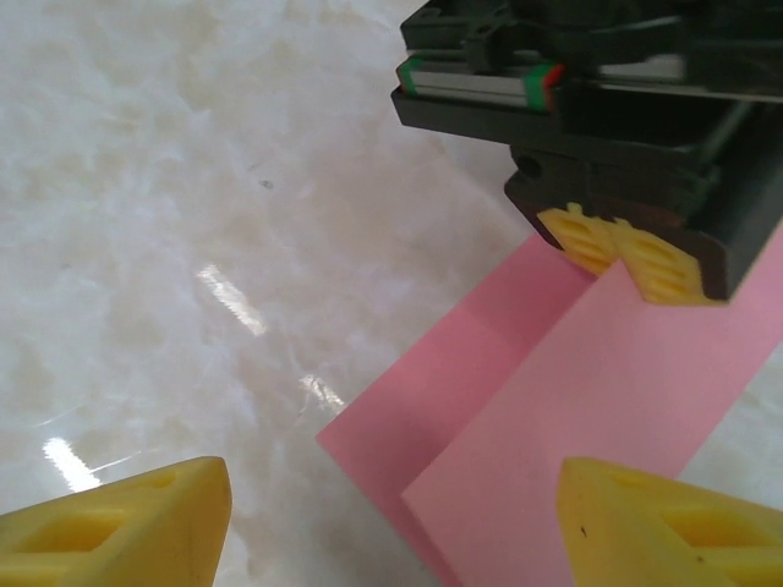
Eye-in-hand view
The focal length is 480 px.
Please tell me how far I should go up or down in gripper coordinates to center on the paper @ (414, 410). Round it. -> Down by 0.04 m.
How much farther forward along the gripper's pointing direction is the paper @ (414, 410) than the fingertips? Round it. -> 0.07 m.
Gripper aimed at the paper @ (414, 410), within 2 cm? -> No.
